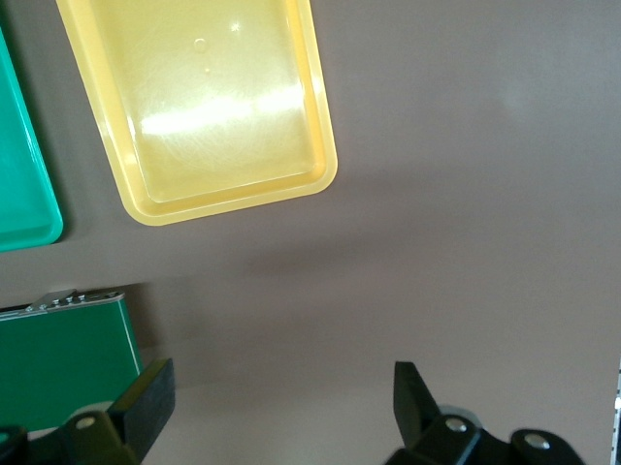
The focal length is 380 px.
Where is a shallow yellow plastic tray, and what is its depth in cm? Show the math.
Position in the image: (206, 91)
Edge pixels: (95, 115), (321, 75)
Span in pixels = √((321 - 95)² + (115 - 75)²) = 230 px
Physical span ≈ 26.3 cm
Distance from the camera = focal length · physical span / span in pixels = 380 · 26.3 / 230 = 43.5 cm
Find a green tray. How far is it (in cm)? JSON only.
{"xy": [31, 222], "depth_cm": 46.6}
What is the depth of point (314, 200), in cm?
50.1
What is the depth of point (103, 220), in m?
0.477
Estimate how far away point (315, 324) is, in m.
0.544
